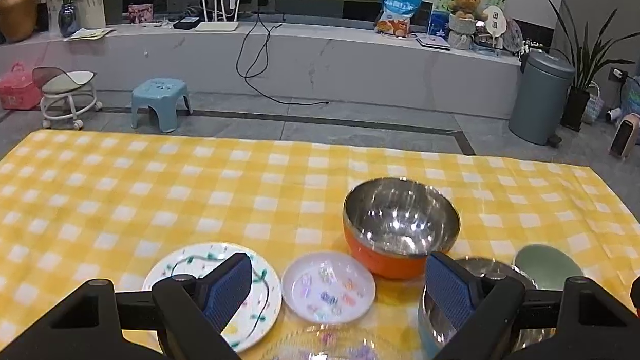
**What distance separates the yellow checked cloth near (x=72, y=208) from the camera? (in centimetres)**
Estimated at 45.1 cm.

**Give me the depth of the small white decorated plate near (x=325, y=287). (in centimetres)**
It's 40.0 cm away.

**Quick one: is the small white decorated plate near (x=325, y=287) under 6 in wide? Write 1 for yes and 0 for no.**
1

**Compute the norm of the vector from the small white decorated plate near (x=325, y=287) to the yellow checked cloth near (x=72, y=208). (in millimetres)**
About 377 mm apart.

